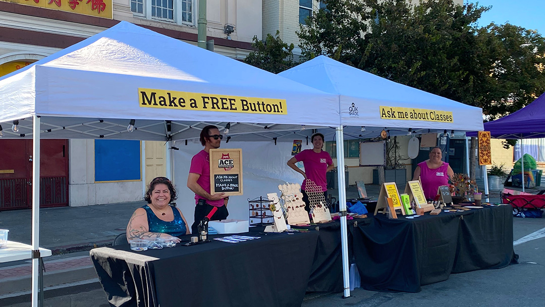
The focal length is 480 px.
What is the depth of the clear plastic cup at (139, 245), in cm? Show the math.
Endpoints: (130, 245), (148, 245)
True size ~ 15.0 cm
Apparent size = 148 - 130 = 18 px
Distance = focal length * true size / apparent size = 480 * 15.0 / 18 = 400.0 cm
